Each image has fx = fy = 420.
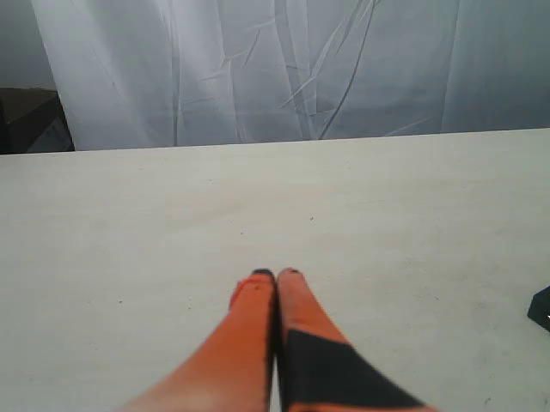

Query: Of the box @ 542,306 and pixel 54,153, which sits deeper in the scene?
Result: pixel 54,153
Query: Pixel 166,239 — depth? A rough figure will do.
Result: about 475 millimetres
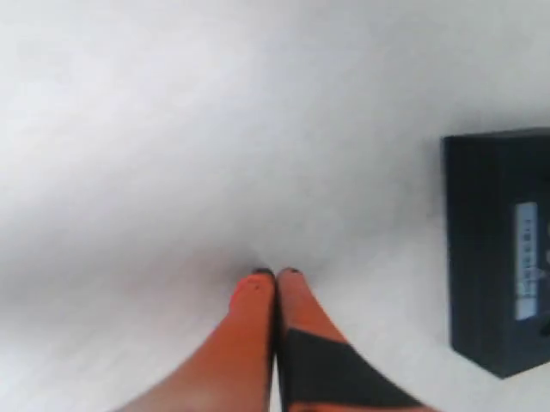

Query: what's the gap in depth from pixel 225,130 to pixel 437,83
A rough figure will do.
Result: about 31 millimetres
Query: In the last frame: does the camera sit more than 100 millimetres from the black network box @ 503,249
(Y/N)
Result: Y
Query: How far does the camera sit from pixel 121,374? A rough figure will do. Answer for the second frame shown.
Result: about 123 millimetres
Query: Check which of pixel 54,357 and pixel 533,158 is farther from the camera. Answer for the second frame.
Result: pixel 533,158
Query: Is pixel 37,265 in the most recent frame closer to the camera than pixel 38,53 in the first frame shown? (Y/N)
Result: Y
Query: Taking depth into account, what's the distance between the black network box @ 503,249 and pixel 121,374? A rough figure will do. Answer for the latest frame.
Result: about 124 millimetres
